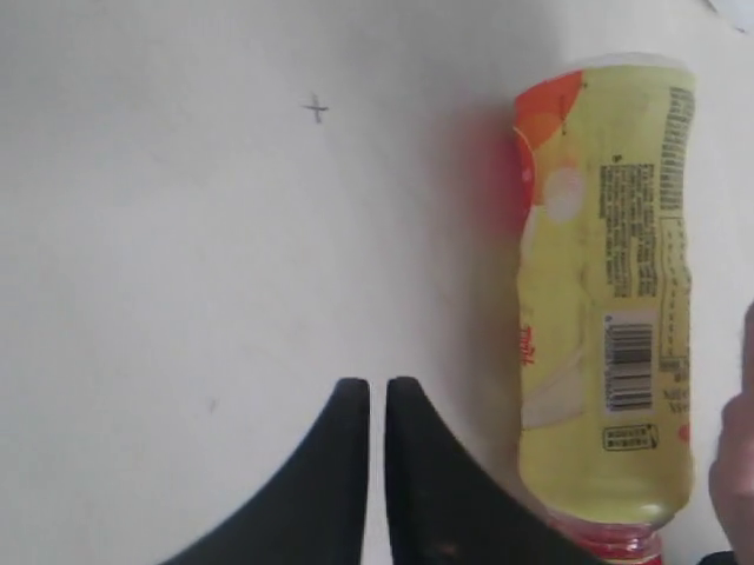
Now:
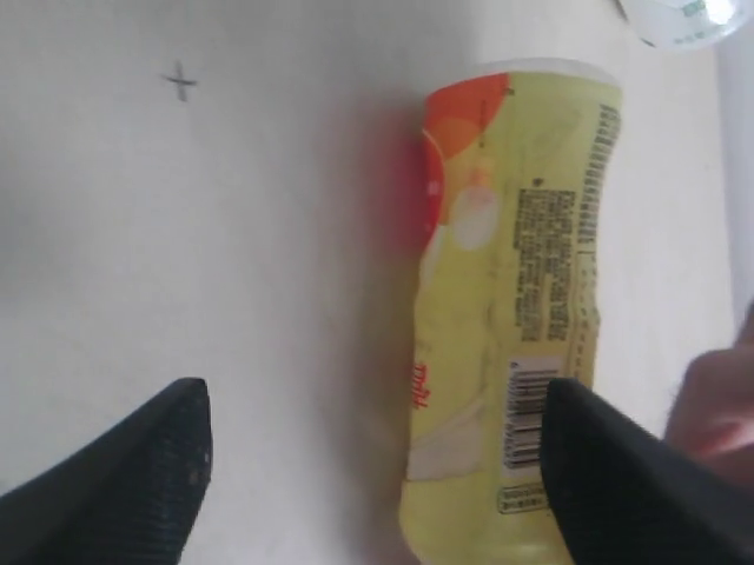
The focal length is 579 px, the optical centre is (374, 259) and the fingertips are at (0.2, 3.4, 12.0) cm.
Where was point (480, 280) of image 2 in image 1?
[571, 248]
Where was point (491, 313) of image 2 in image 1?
[584, 275]
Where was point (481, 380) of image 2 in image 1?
[579, 335]
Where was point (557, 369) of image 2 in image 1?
[651, 322]
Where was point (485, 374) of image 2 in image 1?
[583, 329]
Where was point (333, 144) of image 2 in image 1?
[437, 146]
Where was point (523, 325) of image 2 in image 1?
[614, 283]
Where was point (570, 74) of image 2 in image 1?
[639, 64]
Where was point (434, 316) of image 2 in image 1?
[533, 283]
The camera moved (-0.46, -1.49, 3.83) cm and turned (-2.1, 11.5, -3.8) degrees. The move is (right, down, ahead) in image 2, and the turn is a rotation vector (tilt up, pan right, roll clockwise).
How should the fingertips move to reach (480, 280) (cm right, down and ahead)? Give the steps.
In image 1: (571, 248)
Lens distortion: small
Without the rotation = (571, 248) rotated by (2.1, -11.5, 3.8) degrees = (449, 236)
Parallax in y = 236 - 280 = -44 px
Pixels from centre = 236 - 259 = -23 px
Depth = (focal length * move down - pixels from centre * move ahead) / parallax = (579 * (-1.49) - (-23) * 3.83) / (-44) = (-862.71 - (-88.09)) / (-44) = -774.62 / (-44) = 17.6 cm
Right of the camera = (x - centre x) * depth / focal length = (480 - 374) * 17.6 / 579 = 3.2 cm
Down from the camera = (y - centre y) * depth / focal length = (280 - 259) * 17.6 / 579 = 0.6 cm
Offset = (right, down, depth) - fingertips = (3.2, 0.6, 17.6) - (0.2, 3.4, 12.0) = (3.0, -2.8, 5.6) cm
Between the fingers? no
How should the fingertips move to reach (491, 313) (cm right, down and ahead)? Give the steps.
In image 1: (584, 275)
Lens distortion: small
Without the rotation = (584, 275) rotated by (2.1, -11.5, 3.8) degrees = (459, 263)
Parallax in y = 263 - 313 = -50 px
Pixels from centre = 263 - 259 = 4 px
Depth = (focal length * move down - pixels from centre * move ahead) / parallax = (579 * (-1.49) - 4 * 3.83) / (-50) = (-862.71 - 15.32) / (-50) = -878.03 / (-50) = 17.6 cm
Right of the camera = (x - centre x) * depth / focal length = (491 - 374) * 17.6 / 579 = 3.6 cm
Down from the camera = (y - centre y) * depth / focal length = (313 - 259) * 17.6 / 579 = 1.6 cm
Offset = (right, down, depth) - fingertips = (3.6, 1.6, 17.6) - (0.2, 3.4, 12.0) = (3.4, -1.8, 5.6) cm
Between the fingers? no
